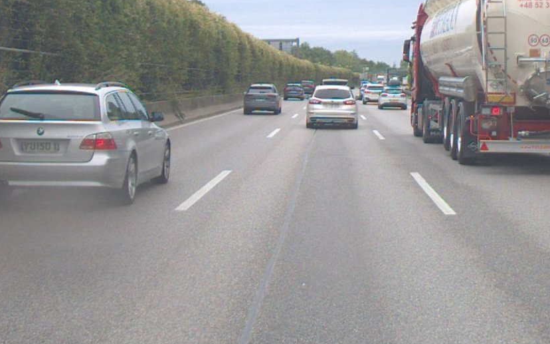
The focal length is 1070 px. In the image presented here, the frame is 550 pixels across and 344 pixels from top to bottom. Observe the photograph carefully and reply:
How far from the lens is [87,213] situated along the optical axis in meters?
11.8

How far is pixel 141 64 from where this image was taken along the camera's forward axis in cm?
3486

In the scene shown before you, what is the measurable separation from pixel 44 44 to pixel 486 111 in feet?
34.4

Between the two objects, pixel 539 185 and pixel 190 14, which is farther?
pixel 190 14

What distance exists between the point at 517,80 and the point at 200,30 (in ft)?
107

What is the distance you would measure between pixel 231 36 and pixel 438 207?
5081 centimetres

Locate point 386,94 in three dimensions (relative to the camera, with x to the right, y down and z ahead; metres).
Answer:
(6.95, -4.60, 66.33)

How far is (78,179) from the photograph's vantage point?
454 inches

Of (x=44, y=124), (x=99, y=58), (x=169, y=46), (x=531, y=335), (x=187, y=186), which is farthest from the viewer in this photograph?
(x=169, y=46)

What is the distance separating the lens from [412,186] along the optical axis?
16.2 m

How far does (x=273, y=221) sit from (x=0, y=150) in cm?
305

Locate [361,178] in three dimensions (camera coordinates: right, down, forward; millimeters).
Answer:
(1427, 105, 17697)

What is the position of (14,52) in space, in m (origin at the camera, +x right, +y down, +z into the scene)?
(-5.30, -2.33, 22.26)

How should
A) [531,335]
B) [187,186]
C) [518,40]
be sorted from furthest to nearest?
[518,40]
[187,186]
[531,335]

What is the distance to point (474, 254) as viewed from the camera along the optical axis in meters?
9.90

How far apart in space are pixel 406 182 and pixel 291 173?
2434 millimetres

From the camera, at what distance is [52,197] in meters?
11.4

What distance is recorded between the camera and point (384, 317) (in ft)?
23.5

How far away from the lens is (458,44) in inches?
852

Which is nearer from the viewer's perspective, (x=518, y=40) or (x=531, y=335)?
(x=531, y=335)

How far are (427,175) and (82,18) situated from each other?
1231cm

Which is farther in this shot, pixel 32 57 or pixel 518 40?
pixel 32 57

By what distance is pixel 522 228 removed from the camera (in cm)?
1154
